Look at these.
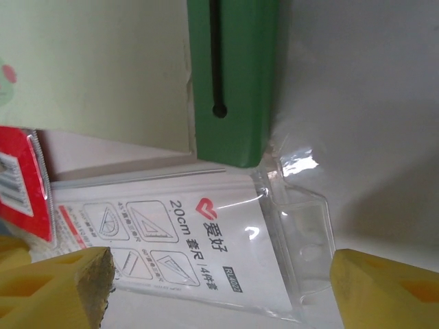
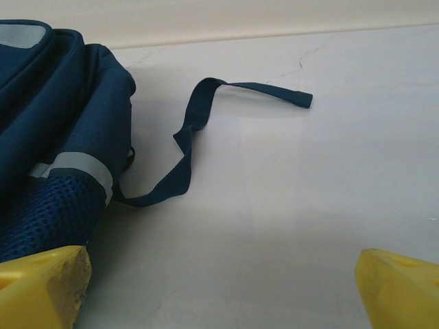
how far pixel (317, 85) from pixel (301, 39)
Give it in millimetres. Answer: 106
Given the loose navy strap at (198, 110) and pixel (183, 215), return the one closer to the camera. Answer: pixel (183, 215)
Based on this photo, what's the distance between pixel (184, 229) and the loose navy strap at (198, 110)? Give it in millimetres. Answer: 131
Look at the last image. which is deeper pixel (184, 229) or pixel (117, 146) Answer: pixel (184, 229)
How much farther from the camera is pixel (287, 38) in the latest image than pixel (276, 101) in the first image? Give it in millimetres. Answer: 276
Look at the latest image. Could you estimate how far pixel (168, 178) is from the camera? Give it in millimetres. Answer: 201
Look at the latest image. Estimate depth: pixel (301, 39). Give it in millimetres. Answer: 347
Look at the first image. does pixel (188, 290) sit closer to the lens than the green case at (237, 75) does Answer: nope
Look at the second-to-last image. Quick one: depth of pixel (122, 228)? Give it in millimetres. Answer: 151
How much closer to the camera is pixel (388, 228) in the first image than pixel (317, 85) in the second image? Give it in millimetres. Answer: 191
